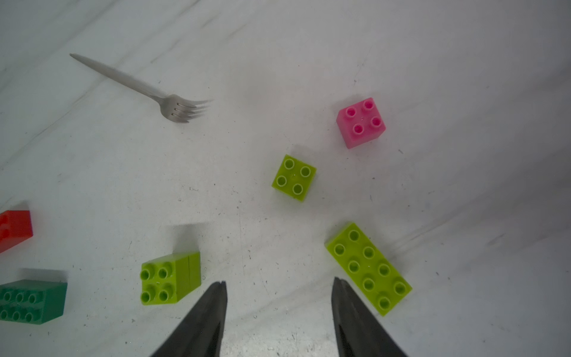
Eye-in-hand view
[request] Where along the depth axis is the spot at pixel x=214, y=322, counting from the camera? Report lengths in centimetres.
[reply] About 8.1 centimetres
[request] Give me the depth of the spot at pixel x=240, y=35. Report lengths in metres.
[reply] About 0.240 metres
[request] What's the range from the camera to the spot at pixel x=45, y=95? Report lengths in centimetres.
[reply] About 27.0 centimetres
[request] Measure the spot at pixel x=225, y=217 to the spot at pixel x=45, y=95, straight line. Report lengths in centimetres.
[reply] About 30.4 centimetres
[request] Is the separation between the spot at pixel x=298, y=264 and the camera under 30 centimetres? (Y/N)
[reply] Y
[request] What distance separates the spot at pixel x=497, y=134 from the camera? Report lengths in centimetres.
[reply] About 18.1 centimetres
